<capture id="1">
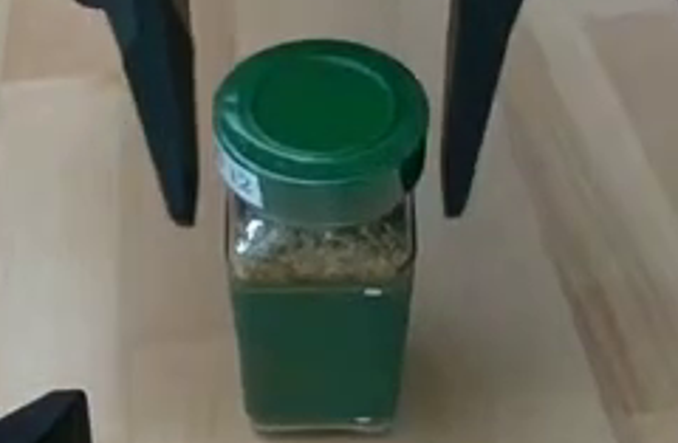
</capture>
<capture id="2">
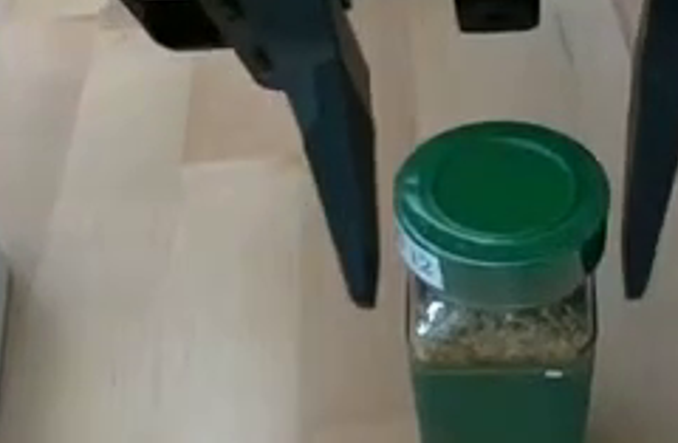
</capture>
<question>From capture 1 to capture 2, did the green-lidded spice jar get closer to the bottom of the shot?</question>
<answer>Yes.</answer>
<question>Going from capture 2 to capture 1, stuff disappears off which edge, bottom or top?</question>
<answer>Top.</answer>
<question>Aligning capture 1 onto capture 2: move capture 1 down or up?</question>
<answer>Down.</answer>
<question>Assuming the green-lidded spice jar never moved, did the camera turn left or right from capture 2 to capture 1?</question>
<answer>Right.</answer>
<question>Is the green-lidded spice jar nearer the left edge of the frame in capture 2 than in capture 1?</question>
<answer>No.</answer>
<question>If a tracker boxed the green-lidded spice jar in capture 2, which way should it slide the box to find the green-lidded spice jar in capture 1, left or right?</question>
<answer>Left.</answer>
